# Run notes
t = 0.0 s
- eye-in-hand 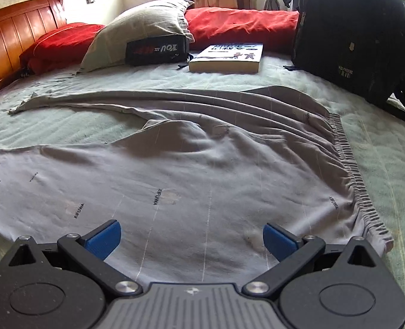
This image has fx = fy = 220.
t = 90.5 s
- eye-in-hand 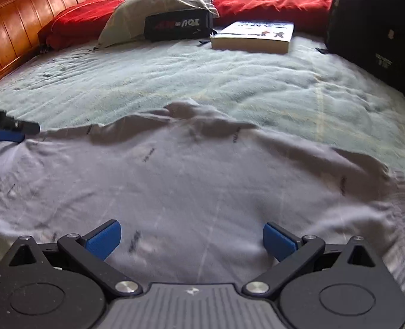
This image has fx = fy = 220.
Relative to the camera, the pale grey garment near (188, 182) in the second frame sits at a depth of eighteen centimetres.
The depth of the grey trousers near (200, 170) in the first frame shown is twenty-three centimetres.
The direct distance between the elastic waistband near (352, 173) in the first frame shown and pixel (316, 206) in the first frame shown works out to seven centimetres.
